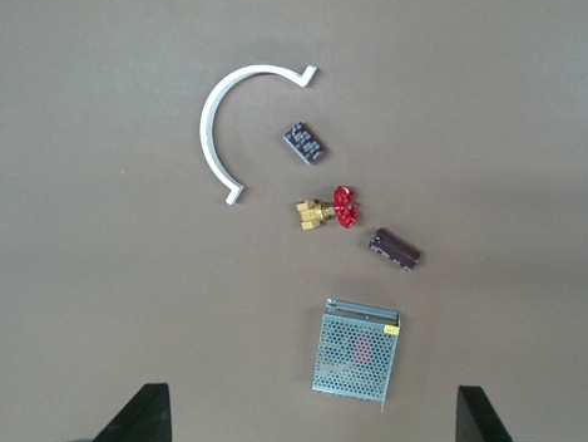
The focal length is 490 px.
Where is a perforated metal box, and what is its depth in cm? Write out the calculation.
Position in the image: (357, 333)
Opposite edges: (346, 395), (365, 306)
Size in pixels = sqrt((365 - 346)**2 + (395 - 306)**2) = 91 px
Actual size ~ 12.5 cm
Depth = focal length * actual size / size in pixels = 490 * 12.5 / 91 = 67.3 cm
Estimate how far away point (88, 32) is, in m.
0.61
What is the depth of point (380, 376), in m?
0.64
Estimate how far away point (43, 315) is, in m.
0.70
